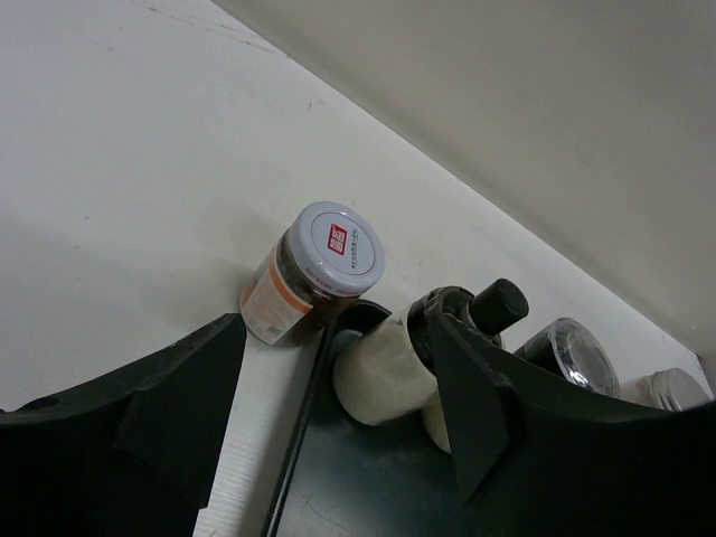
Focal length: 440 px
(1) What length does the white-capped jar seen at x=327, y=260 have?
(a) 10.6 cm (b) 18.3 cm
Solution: a
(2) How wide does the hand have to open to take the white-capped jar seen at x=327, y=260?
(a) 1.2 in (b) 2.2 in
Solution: b
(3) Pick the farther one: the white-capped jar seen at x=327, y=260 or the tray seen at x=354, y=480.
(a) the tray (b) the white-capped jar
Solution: a
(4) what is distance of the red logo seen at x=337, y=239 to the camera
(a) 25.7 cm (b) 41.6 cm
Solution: a
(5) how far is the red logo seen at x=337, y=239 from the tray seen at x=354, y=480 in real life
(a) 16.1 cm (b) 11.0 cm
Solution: a
